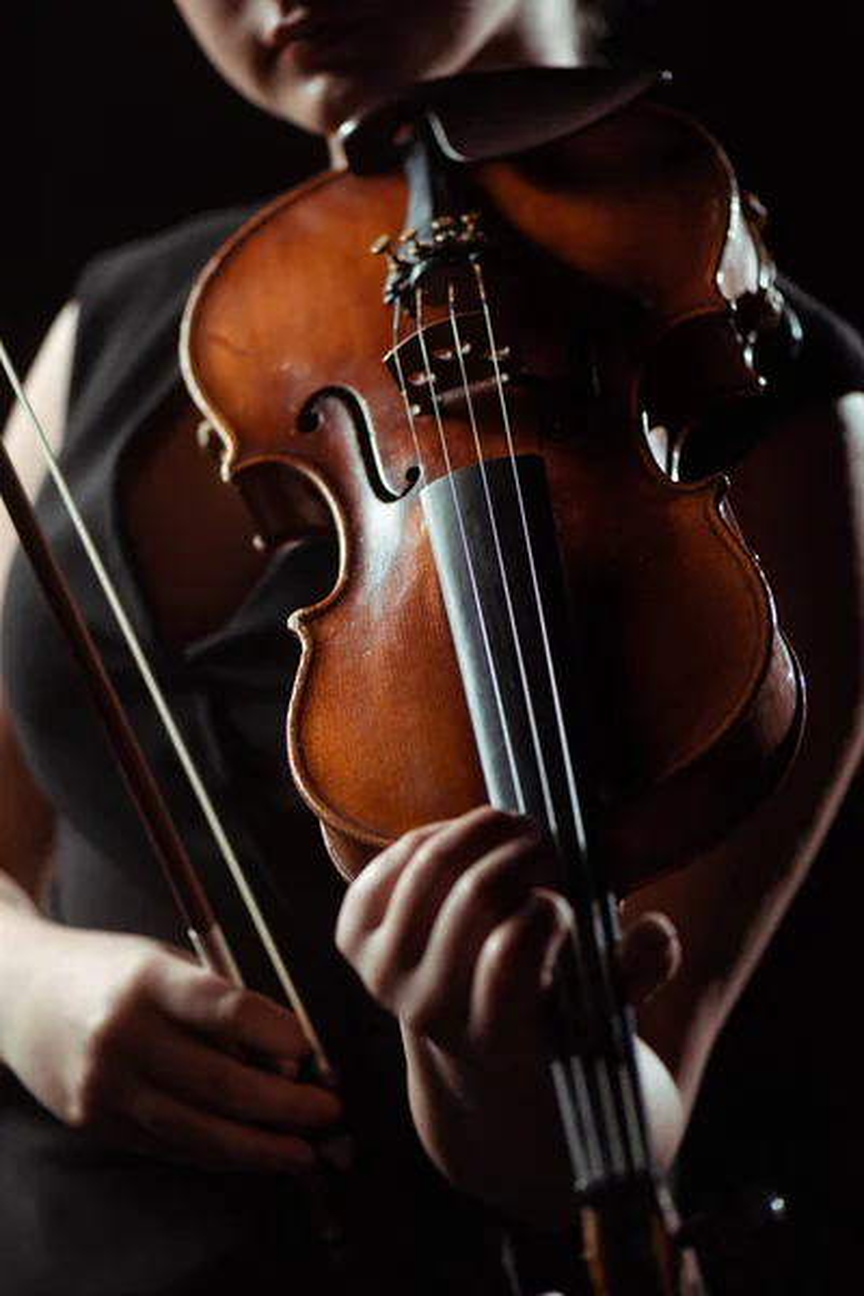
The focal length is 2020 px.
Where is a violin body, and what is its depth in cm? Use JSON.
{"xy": [567, 409], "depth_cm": 74.4}
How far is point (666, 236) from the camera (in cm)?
80.4
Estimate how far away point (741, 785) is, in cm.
61.6
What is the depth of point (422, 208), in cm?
84.2
